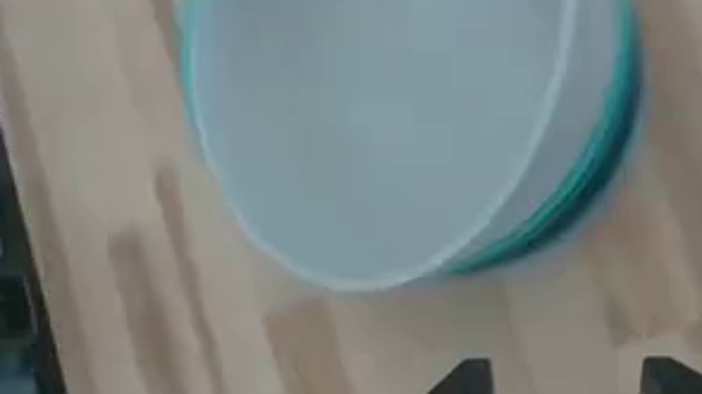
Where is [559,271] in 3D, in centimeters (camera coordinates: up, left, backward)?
(-3.5, -9.9, -35.6)

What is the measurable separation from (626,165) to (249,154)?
0.176m

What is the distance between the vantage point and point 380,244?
24.7 cm

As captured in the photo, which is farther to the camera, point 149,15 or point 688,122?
point 149,15

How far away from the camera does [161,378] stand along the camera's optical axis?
451mm

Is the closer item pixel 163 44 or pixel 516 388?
pixel 516 388

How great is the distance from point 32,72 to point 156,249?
0.142m

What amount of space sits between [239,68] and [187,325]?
0.208 m

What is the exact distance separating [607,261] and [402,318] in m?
0.107

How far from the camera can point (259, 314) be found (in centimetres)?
42.7

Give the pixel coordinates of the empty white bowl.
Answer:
(371, 58)

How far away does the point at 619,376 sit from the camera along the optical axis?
339 mm

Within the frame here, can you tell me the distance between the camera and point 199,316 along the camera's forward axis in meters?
0.443

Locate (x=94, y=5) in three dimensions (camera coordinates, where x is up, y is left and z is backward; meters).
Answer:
(0.111, 0.146, -0.496)

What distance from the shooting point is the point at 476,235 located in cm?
22.9

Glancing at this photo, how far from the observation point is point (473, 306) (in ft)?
1.227

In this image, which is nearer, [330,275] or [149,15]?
[330,275]

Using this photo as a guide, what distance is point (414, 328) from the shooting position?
0.387 metres
